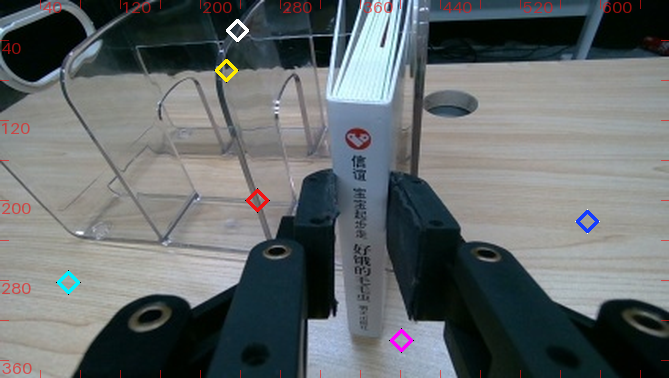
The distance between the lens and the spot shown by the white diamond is 150 millimeters.
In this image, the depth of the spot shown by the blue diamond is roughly 206 millimeters.
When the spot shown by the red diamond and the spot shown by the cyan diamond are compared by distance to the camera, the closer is the spot shown by the red diamond.
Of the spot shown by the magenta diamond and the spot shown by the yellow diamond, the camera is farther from the spot shown by the magenta diamond.
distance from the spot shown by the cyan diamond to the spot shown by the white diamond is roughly 198 millimeters
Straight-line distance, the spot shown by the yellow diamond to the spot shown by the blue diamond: 220 millimeters.
